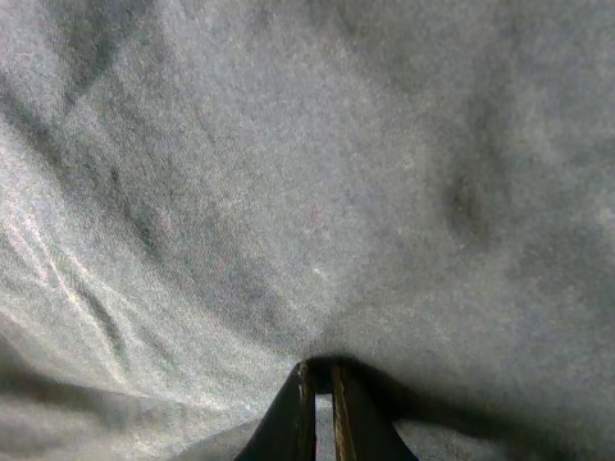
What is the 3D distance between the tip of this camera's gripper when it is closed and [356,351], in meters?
0.012

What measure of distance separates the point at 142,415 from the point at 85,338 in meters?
0.034

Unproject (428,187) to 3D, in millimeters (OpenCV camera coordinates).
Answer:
(19, -7, 65)

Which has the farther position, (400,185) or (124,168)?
(124,168)

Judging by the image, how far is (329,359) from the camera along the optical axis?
0.092m

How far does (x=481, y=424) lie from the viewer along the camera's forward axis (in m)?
0.079

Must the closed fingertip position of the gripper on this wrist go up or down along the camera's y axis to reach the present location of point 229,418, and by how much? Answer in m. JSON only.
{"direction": "down", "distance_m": 0.019}

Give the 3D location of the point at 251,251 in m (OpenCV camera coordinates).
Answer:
(-0.011, 0.004, 0.087)

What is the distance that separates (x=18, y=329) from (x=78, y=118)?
0.093 metres

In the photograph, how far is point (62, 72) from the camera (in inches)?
3.33

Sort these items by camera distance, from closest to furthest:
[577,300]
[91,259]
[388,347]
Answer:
[577,300]
[388,347]
[91,259]

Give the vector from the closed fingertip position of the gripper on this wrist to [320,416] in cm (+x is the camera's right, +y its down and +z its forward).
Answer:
(-0.2, 1.0, 0.4)

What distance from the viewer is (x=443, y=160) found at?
0.061 m

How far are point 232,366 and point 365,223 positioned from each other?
5.8 centimetres

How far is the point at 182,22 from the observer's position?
0.068 meters

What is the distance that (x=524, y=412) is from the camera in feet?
0.240

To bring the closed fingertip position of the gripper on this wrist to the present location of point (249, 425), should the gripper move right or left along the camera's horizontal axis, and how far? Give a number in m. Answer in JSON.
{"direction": "left", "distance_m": 0.022}

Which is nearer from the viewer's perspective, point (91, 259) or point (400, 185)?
point (400, 185)

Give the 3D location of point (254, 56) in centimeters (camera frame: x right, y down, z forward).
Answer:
(-0.8, -2.7, 6.5)

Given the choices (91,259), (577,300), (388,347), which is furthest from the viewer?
(91,259)

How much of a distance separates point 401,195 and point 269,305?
1.61 inches

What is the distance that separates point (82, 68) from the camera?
0.271 feet

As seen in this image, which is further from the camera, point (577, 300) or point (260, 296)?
point (260, 296)

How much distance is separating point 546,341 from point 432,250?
0.077ft

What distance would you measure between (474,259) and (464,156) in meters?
0.018

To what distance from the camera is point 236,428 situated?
12.0 centimetres

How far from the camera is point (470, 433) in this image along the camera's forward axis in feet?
0.266
